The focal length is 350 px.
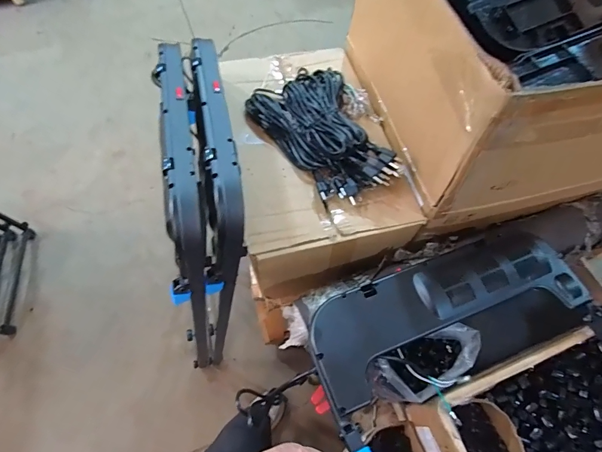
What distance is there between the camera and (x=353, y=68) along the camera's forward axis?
869 millimetres

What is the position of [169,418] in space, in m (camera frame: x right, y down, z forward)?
(-0.511, 0.748, 1.344)

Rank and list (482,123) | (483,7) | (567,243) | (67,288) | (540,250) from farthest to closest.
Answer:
(67,288), (567,243), (540,250), (483,7), (482,123)

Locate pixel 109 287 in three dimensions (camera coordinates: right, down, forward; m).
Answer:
(-0.844, 0.273, 1.525)

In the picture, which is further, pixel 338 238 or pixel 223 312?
pixel 223 312

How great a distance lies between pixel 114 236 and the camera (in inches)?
65.31

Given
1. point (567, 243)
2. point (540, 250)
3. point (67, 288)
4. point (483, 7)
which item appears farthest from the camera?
point (67, 288)

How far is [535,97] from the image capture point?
437mm

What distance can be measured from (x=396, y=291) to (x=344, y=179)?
238mm

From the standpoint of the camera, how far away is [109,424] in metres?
1.278

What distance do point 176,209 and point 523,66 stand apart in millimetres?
571

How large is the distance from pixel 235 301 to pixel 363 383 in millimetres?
980

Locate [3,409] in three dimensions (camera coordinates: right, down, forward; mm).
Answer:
(-1178, 729, 1364)

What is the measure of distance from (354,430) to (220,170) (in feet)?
1.394

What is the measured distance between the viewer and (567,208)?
2.464 feet

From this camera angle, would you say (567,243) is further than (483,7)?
Yes

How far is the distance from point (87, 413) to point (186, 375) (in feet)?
1.165

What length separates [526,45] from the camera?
553 mm

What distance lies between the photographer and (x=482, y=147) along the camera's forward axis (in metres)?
0.501

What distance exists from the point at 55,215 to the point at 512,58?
1.905 m

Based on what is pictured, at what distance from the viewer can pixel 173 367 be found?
4.534 ft

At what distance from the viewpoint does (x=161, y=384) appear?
136.1 cm
